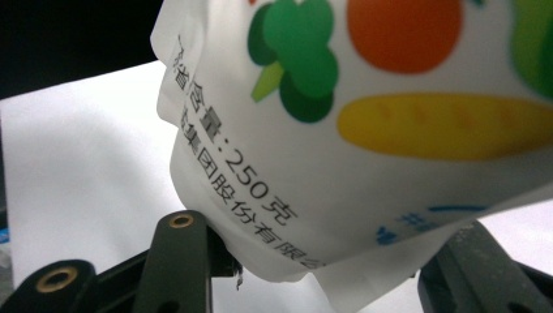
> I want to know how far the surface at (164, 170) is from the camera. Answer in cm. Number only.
19.2
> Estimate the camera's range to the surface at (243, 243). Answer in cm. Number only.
7.5
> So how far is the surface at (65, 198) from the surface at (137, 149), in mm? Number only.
55
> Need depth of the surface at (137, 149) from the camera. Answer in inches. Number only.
8.3
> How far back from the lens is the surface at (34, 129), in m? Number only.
0.238
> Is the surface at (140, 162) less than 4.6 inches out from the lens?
No.
